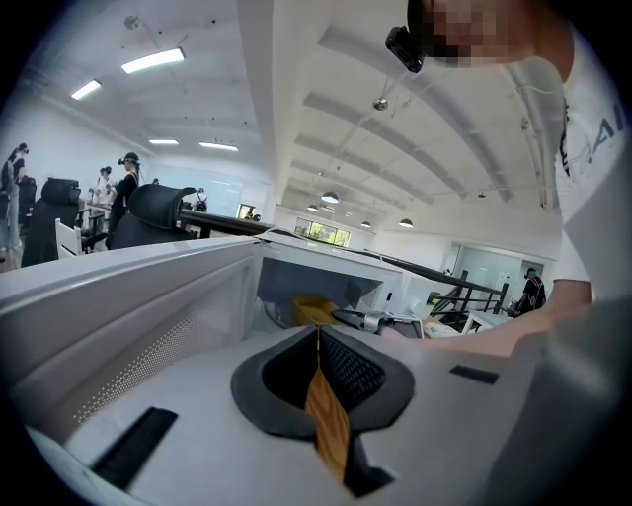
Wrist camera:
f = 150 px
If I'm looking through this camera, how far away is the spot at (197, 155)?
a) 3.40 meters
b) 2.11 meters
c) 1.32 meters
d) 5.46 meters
a
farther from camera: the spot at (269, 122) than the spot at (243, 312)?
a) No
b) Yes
b
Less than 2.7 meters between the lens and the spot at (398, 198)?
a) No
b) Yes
a
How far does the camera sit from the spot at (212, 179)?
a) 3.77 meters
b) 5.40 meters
a
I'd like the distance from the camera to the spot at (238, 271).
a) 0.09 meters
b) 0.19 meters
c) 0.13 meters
b
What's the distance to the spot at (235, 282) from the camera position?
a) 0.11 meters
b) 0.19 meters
b
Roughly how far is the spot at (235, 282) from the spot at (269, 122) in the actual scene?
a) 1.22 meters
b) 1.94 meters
b
